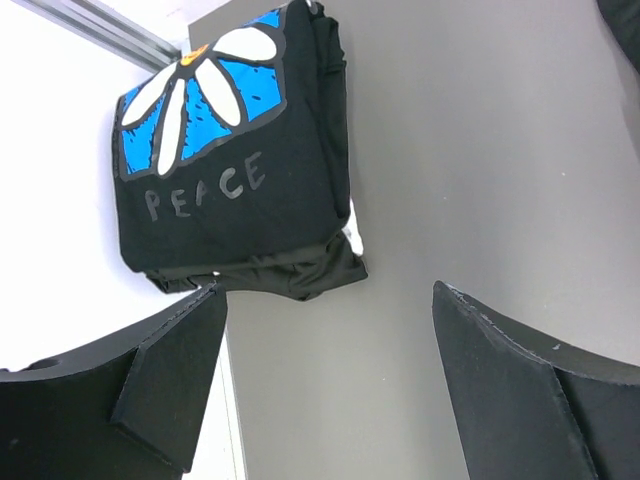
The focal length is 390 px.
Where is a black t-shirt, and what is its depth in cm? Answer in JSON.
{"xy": [232, 170], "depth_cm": 32.2}
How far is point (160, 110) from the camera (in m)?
0.351
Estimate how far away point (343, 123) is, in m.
0.319
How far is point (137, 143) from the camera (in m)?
0.363
